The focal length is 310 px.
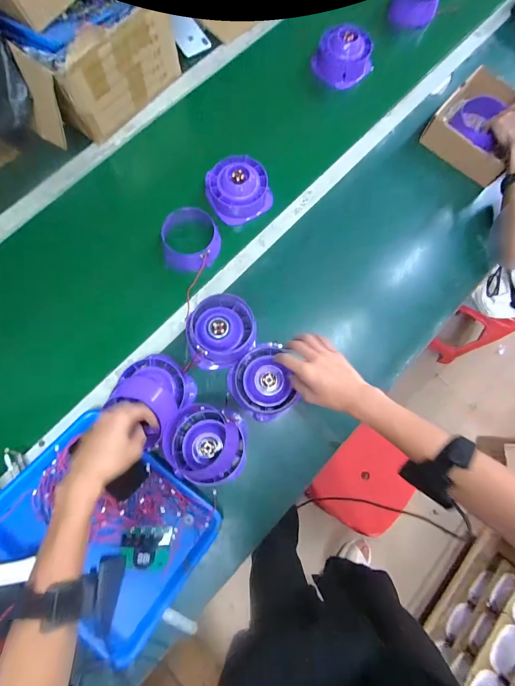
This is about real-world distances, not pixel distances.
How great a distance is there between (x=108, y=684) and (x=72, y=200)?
0.977 meters

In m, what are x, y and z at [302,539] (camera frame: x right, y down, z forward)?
(0.165, 0.730, 1.154)

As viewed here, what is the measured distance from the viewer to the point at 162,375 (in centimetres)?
57.7

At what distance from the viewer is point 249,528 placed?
60.0 centimetres

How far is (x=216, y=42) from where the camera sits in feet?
2.599

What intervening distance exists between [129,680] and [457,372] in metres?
1.471

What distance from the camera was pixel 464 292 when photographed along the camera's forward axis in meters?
0.697

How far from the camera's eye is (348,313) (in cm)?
75.4

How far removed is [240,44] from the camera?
79.7cm

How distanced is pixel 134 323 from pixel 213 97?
69.2cm

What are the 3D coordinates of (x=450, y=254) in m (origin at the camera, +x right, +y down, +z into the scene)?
(0.437, -0.200, 0.705)

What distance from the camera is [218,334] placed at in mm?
593

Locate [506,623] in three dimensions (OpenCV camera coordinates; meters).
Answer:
(0.703, 0.792, 0.877)

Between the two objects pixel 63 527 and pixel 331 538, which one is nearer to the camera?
pixel 63 527

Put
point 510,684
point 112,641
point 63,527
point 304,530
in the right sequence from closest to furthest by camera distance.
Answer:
point 63,527, point 112,641, point 510,684, point 304,530

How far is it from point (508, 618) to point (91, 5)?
184.6cm

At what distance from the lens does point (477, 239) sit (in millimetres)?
704

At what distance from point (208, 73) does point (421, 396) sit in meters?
1.432

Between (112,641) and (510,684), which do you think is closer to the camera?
(112,641)

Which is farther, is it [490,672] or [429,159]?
[490,672]

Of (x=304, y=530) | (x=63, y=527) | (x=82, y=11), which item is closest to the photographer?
(x=63, y=527)

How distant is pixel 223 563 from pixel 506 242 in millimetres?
856

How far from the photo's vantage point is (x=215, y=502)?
586 mm
